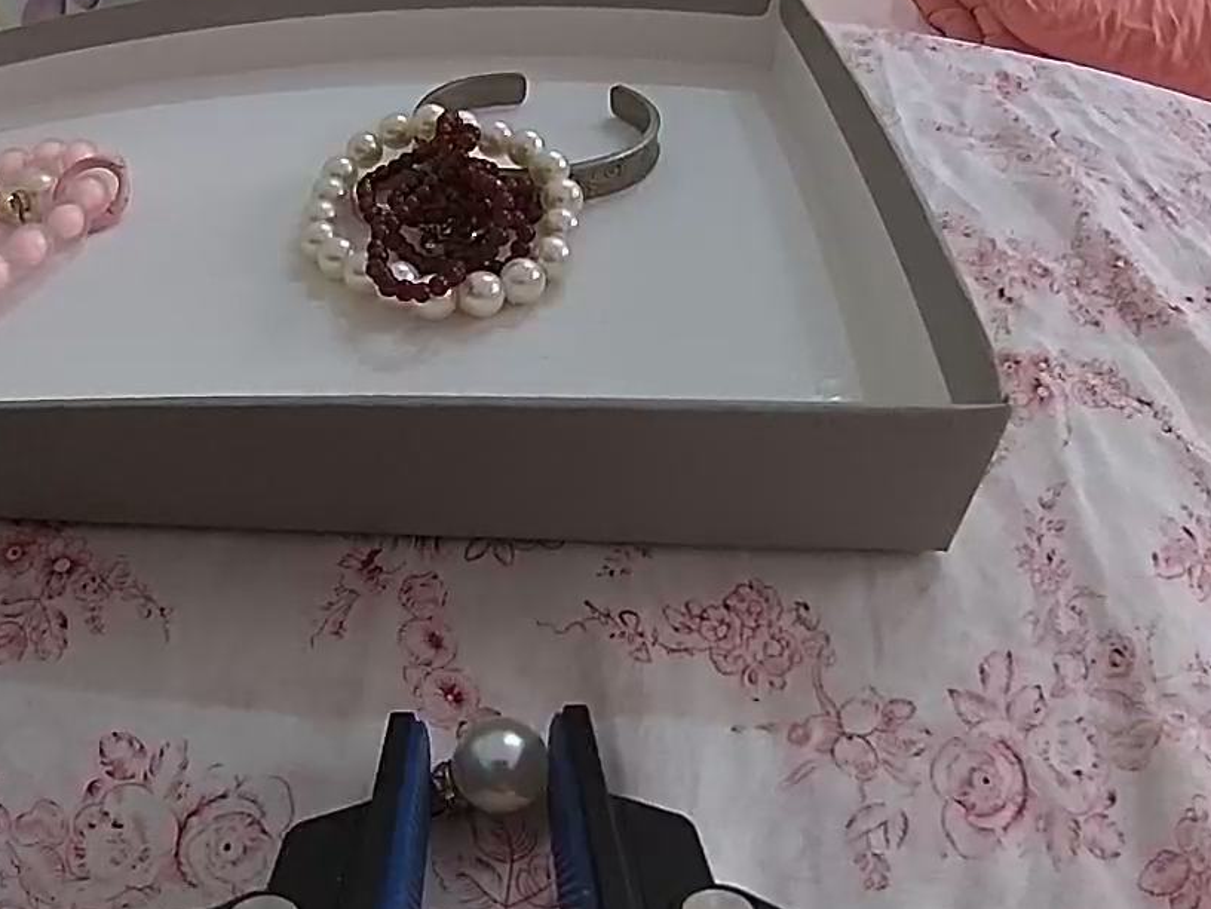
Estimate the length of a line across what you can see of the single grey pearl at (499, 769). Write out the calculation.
True size ≈ 1.3 cm
Edge pixels: (499, 716), (499, 814)
Size in pixels = 814 − 716 = 98 px
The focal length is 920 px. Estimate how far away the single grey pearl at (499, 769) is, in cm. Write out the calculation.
Distance from the camera = focal length × true size ÷ size in pixels = 920 × 1.3 ÷ 98 = 12.2 cm
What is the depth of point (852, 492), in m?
0.134
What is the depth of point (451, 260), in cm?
18.7
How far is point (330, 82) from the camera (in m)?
0.271
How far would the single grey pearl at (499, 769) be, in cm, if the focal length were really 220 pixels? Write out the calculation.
Distance from the camera = focal length × true size ÷ size in pixels = 220 × 1.3 ÷ 98 = 2.9 cm
